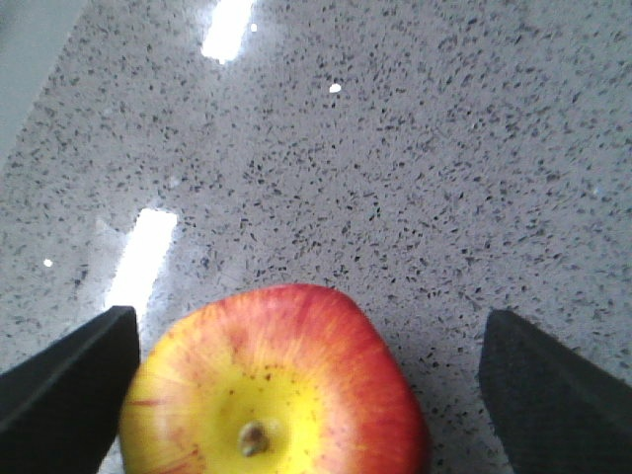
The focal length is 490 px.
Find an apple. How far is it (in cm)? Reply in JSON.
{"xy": [275, 380], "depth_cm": 10.2}
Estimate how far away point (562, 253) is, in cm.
17.4
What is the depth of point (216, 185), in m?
0.194
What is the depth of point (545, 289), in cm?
16.9
